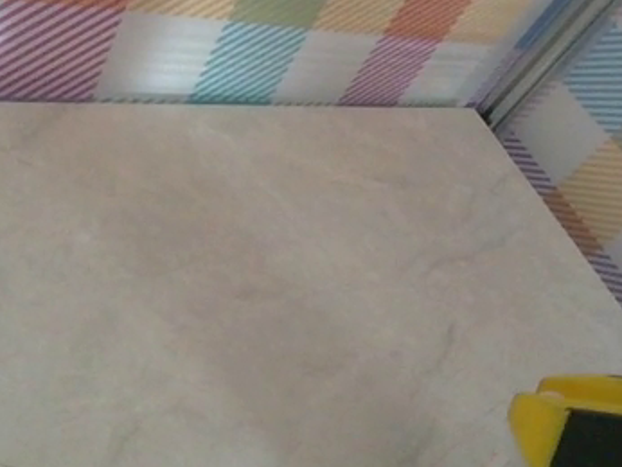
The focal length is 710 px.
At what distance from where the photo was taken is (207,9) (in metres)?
0.53

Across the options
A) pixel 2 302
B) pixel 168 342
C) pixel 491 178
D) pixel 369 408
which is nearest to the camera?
pixel 2 302

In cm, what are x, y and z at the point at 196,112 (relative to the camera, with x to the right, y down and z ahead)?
(-9.6, -10.3, 58.8)

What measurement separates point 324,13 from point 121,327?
323 millimetres

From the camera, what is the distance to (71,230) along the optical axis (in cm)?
45.7

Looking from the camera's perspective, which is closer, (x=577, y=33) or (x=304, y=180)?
(x=304, y=180)

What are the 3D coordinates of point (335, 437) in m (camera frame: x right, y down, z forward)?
(0.015, 0.129, 0.463)

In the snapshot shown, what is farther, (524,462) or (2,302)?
(2,302)

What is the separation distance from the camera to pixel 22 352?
39.5 cm

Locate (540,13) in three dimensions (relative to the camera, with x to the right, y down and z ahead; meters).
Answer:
(0.252, -0.242, 0.760)

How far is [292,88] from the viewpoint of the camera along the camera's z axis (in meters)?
0.66

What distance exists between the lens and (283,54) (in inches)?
24.26

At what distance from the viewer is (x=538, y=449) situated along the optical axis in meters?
0.32

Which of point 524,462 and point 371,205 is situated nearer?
point 524,462

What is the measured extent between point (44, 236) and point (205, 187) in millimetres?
135

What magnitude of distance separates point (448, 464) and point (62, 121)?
0.36 metres

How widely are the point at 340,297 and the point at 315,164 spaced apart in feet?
0.45

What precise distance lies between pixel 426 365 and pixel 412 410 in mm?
45

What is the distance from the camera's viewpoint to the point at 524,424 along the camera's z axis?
1.078 ft

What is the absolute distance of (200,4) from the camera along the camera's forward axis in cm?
52.3

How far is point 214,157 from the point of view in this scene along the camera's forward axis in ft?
1.85

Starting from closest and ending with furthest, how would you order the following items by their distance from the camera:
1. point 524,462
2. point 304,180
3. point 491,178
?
point 524,462 → point 304,180 → point 491,178

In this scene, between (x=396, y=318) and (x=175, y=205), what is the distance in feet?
0.62
